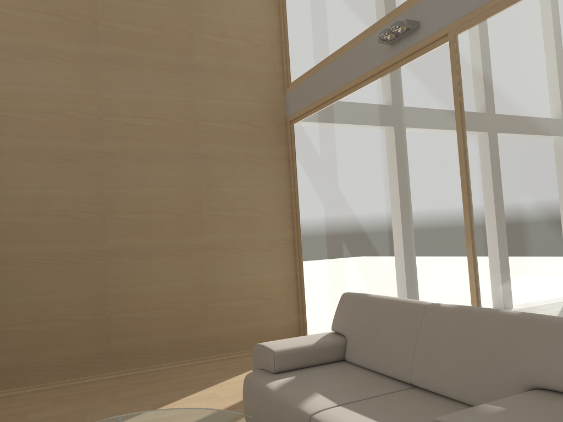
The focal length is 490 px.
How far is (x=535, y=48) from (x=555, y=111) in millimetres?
409

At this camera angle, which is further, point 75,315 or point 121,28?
point 121,28

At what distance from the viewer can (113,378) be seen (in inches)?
186

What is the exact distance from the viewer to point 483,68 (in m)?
3.24

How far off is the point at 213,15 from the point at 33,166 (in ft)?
8.44

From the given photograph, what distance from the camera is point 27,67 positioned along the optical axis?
469 cm

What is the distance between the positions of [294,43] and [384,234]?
2.69m

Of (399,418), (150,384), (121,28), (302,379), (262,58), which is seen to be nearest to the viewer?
(399,418)

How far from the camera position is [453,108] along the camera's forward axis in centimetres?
352

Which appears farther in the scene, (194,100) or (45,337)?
(194,100)

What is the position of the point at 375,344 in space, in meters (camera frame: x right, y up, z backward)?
(0.56, -0.79, -2.88)

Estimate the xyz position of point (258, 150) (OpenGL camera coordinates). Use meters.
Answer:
(-0.27, 0.70, -5.67)

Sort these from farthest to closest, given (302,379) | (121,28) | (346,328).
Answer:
(121,28), (346,328), (302,379)

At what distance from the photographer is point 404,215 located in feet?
13.2

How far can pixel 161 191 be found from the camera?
16.9ft

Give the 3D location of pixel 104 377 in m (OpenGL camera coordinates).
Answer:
(-1.72, -1.62, -4.75)

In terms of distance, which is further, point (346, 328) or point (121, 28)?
point (121, 28)

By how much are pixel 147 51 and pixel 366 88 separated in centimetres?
241

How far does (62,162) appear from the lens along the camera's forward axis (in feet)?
15.6

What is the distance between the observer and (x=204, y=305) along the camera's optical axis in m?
5.24

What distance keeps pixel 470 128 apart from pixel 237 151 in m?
2.85

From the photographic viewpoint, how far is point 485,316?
228 cm

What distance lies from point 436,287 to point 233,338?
2498 millimetres
